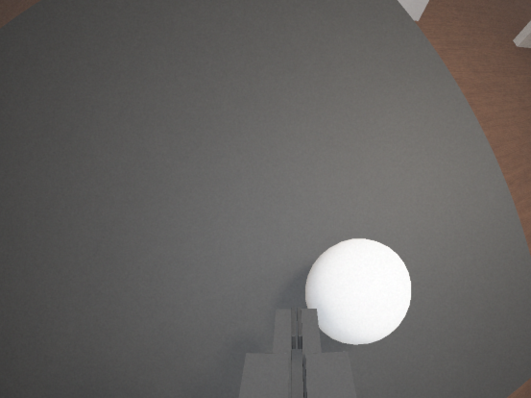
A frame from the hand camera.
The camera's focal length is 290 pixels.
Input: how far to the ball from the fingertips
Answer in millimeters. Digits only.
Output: 36
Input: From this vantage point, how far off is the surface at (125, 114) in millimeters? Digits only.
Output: 228
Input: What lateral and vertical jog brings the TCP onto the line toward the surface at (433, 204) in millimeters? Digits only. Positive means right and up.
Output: [117, 33]
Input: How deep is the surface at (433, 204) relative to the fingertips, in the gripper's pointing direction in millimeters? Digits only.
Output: 92
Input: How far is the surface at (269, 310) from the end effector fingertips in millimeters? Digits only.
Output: 54
